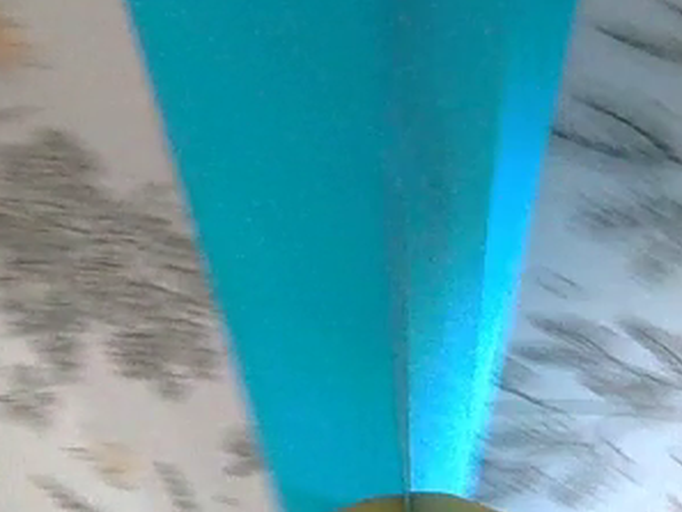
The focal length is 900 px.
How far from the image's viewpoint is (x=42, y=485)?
0.233 meters

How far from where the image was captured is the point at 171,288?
0.656 feet

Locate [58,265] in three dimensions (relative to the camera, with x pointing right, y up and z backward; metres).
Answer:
(-0.066, -0.002, -0.217)

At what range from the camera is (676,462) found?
0.149 metres

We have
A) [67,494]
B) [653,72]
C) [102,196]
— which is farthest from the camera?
[67,494]

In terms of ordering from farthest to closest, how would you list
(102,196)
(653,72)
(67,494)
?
(67,494), (102,196), (653,72)

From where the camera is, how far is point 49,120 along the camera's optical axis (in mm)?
211

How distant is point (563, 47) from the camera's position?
5.75 inches

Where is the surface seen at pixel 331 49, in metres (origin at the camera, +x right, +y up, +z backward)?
(-0.002, 0.038, -0.163)

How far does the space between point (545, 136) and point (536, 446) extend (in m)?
0.056

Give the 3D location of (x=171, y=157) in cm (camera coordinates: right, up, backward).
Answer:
(-3.6, 2.1, -19.4)

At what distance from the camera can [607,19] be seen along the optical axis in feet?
0.465

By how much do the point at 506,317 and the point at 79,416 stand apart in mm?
115

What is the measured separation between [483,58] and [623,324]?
5.1cm

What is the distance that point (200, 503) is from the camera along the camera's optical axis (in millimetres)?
206

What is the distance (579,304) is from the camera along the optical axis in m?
0.153

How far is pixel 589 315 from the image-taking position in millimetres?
152

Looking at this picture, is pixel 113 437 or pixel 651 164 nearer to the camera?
pixel 651 164

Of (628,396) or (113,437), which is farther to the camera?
(113,437)

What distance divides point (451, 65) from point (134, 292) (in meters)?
0.096

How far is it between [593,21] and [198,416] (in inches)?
4.69

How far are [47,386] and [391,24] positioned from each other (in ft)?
0.426
